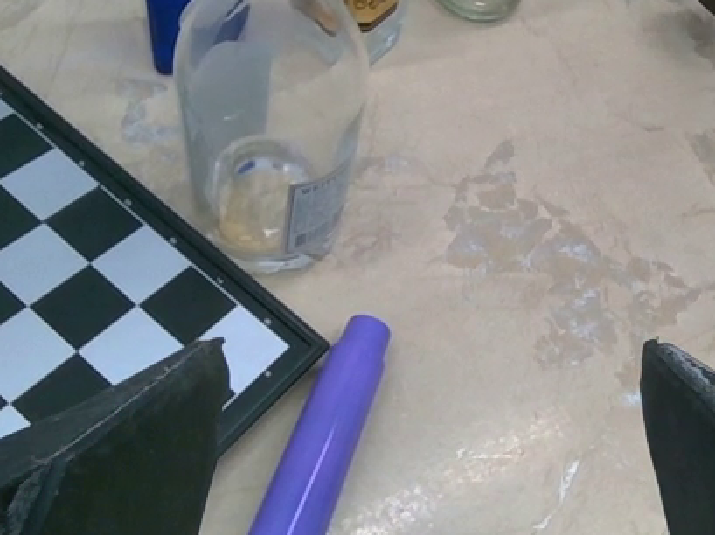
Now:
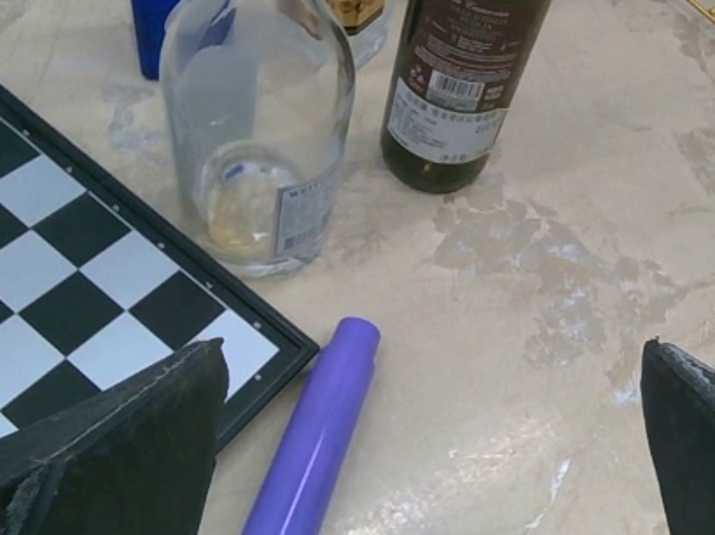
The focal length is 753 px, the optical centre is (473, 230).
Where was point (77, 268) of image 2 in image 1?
[89, 262]
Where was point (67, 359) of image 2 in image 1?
[78, 353]
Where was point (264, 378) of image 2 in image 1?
[274, 375]
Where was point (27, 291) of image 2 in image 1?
[39, 284]
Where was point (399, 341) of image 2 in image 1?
[409, 339]
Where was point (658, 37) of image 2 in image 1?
[672, 37]
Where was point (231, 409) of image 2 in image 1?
[241, 406]
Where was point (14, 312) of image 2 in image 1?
[26, 305]
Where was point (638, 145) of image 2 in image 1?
[651, 146]
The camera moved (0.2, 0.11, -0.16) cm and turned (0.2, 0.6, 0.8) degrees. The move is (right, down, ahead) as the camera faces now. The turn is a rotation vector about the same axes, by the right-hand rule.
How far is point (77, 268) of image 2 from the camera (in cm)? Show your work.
Match in image 1: (89, 262)
Lens distortion: small
With the camera's turn undone = (89, 262) rotated by (-0.2, -0.6, -0.8) degrees = (79, 270)
Disparity in x = 79 - 77 = 2 px, too small to triangulate
Depth ≈ 38.6 cm
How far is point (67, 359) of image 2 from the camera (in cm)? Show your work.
Match in image 1: (78, 353)
Lens distortion: small
With the camera's turn undone = (78, 353) rotated by (-0.2, -0.6, -0.8) degrees = (69, 362)
Disparity in y = 362 - 359 = 3 px, too small to triangulate
Depth ≈ 35.9 cm
